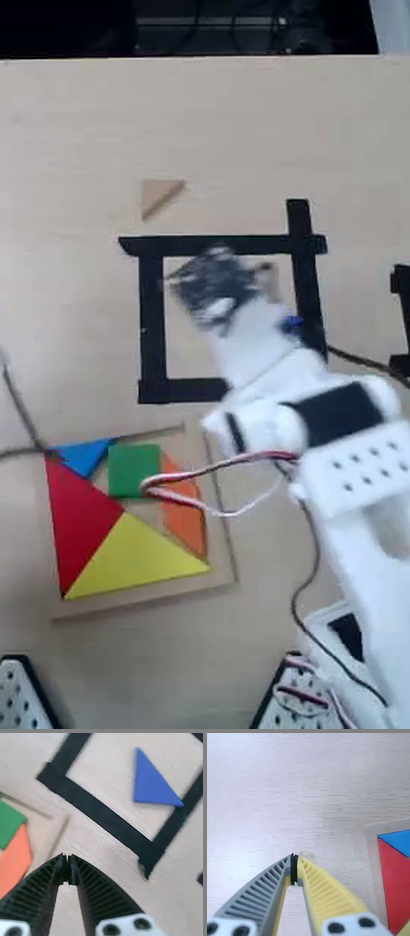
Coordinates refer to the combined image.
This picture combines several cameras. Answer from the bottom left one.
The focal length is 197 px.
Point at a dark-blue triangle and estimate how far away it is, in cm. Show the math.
Location: (151, 778)
Opposite edges: (133, 797), (162, 775)
Apparent size = √((162 − 133)² + (797 − 775)²) = 36 px
Real size ≈ 3.2 cm
Distance from the camera = focal length × real size / apparent size = 197 × 3.2 / 36 = 17.5 cm
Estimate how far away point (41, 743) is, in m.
0.173
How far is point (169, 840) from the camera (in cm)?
19.3
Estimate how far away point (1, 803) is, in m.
0.169
